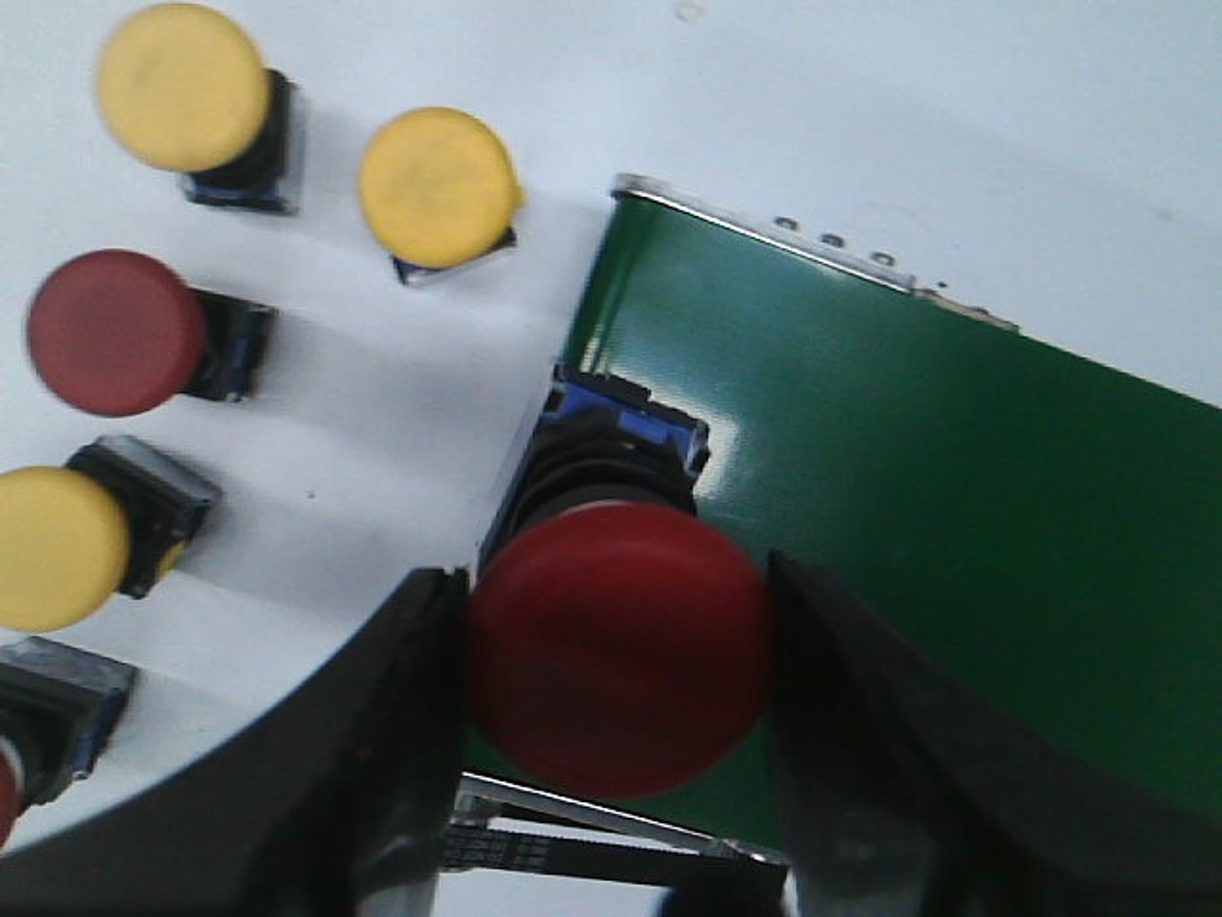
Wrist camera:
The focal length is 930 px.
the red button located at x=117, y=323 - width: 4 cm.
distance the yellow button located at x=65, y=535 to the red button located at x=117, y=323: 5 cm.
